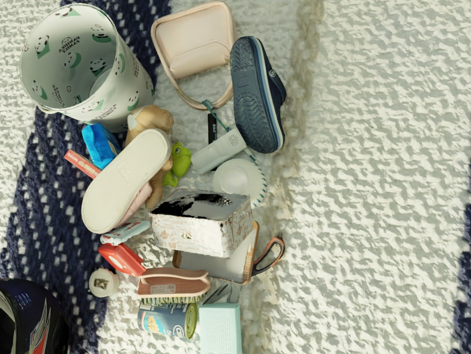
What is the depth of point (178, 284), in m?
0.95
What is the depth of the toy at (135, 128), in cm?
107.5
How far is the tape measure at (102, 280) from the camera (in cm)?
109.7
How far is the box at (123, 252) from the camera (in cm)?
102.1
